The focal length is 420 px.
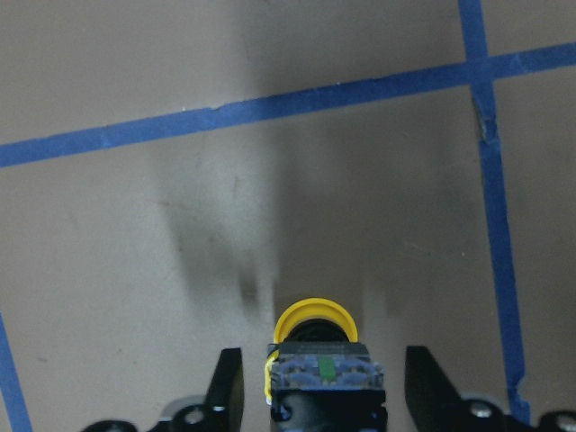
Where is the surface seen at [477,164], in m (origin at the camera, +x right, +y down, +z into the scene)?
(0.086, -0.024, 0.193)

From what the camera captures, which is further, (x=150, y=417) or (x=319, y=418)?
(x=150, y=417)

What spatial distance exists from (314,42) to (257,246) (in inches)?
3.76

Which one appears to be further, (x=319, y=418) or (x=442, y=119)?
(x=442, y=119)

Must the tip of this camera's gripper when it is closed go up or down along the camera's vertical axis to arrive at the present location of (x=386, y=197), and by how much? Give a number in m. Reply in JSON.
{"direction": "up", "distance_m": 0.067}

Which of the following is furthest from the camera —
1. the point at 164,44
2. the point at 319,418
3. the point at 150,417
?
the point at 150,417

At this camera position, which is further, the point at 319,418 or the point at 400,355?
the point at 400,355

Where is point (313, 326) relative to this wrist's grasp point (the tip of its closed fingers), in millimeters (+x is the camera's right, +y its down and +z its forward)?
(-2, -9, 24)

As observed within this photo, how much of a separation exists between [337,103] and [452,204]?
0.071 meters

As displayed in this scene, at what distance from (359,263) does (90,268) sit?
12.7 cm

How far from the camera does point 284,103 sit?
0.188 meters

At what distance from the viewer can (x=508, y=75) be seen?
0.618 feet

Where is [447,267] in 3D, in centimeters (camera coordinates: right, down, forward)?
(7.4, 2.5, 19.9)

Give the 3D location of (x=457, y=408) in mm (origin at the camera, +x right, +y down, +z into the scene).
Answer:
(44, 52, 111)

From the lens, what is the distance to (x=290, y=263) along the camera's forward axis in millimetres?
197

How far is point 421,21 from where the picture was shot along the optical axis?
7.28 inches

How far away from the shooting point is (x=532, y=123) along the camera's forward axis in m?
0.191

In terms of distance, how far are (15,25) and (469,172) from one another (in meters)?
0.214

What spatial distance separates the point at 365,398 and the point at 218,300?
0.096 meters

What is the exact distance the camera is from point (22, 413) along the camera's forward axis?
0.203 metres

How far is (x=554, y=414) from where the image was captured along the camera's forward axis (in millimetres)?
105

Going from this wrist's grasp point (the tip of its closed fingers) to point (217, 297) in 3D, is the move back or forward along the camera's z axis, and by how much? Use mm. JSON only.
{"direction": "forward", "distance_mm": 38}

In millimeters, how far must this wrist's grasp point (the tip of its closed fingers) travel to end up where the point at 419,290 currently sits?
67

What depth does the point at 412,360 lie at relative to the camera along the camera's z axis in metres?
0.143

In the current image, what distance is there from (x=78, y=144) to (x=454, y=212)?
176mm

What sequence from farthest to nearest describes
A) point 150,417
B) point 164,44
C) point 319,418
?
point 150,417 → point 164,44 → point 319,418

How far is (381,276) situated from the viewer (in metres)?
0.199
